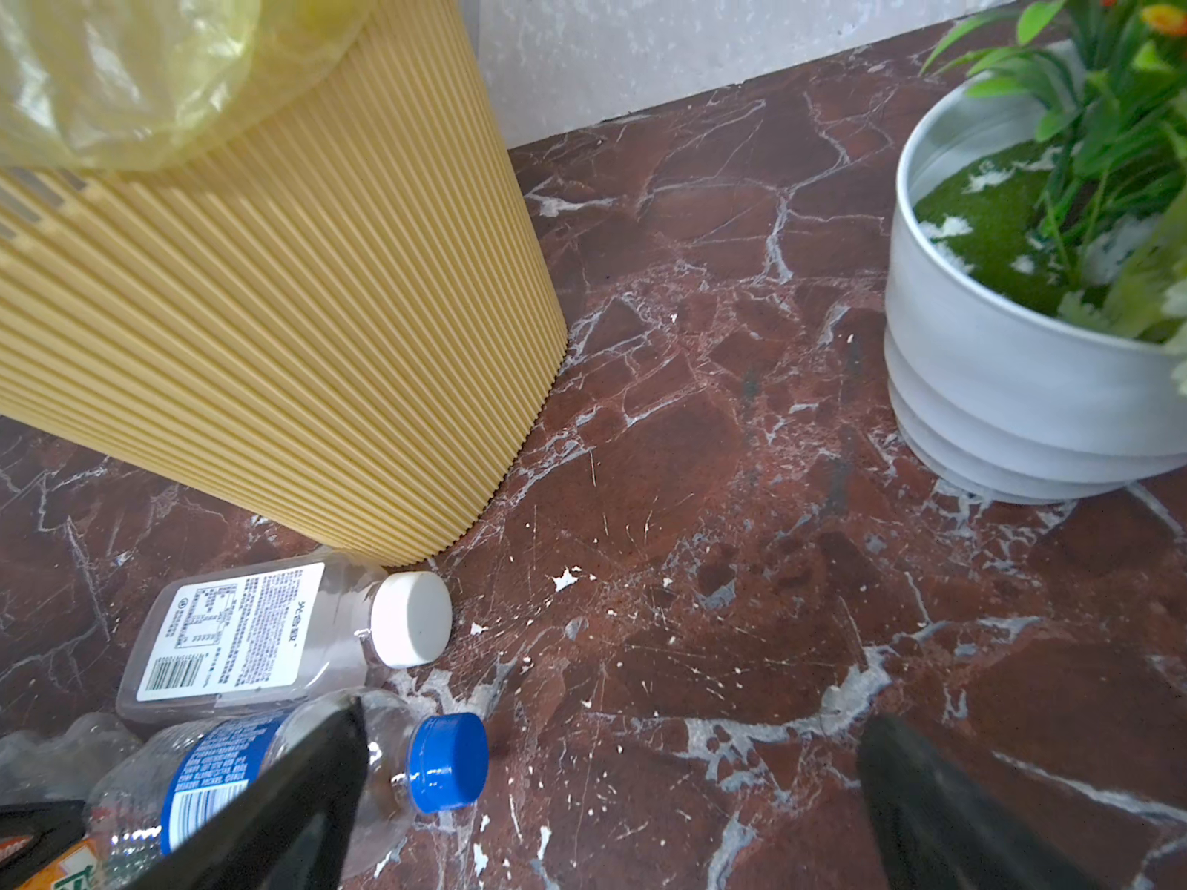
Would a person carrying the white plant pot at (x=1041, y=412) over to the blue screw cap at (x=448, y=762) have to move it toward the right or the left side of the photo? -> left
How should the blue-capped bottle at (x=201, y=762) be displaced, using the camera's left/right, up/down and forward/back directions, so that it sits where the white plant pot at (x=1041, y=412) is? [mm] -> right by 283, up by 123, back by 47
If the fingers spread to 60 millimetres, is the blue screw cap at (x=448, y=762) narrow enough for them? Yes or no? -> Yes
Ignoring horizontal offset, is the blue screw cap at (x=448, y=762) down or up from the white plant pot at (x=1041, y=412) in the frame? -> down
